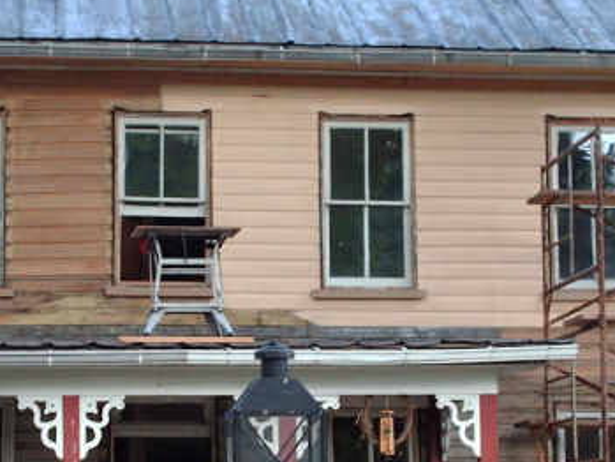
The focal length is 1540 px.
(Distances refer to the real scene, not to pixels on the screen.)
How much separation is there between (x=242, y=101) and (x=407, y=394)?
326cm

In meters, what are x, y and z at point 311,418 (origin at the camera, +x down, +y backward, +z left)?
(0.93, -7.61, -0.02)

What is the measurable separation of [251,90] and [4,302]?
3.01 m

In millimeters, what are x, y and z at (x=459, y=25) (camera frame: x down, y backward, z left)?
(-1923, -14726, -1415)

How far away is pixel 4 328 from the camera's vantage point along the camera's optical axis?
1345cm

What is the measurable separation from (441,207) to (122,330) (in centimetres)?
321

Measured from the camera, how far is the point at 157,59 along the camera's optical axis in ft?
45.4

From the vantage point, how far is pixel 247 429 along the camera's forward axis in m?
7.52

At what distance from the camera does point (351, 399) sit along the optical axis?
1447cm

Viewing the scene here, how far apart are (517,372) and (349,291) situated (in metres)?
1.70

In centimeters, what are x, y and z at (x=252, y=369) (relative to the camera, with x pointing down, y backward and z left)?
(111, -1232, 44)

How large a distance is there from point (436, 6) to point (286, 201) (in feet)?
8.31

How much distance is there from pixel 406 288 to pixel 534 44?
2.52 m

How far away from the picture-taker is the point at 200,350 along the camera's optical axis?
12.0 metres

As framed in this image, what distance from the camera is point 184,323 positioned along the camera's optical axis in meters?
13.7

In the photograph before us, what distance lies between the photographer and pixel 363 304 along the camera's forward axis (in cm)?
1415

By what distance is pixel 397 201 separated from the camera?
571 inches

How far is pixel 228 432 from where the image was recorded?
25.4ft
